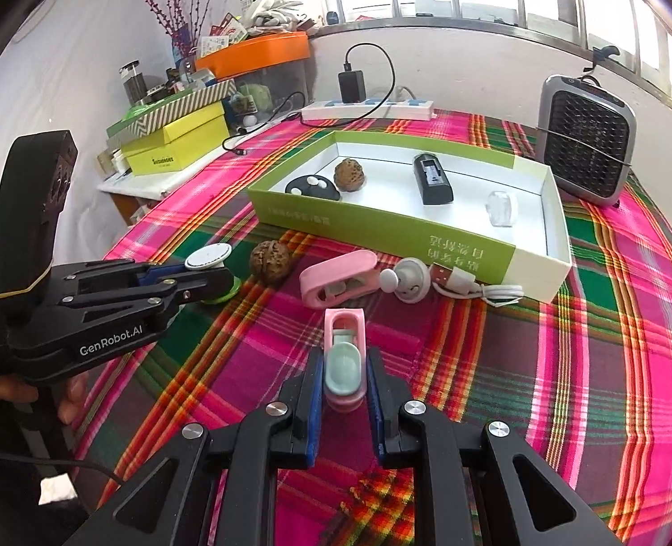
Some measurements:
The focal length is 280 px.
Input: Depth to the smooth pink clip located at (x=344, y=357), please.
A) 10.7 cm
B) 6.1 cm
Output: A
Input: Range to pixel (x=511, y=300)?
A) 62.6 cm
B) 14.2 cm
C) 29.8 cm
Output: B
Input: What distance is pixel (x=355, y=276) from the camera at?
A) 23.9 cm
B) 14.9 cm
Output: B
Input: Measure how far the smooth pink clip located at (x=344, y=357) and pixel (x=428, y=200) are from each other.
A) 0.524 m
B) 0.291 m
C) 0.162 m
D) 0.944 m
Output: C
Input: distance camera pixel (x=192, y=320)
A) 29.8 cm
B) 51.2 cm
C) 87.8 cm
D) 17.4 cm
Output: D
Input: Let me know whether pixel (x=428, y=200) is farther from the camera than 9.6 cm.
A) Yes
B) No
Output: A
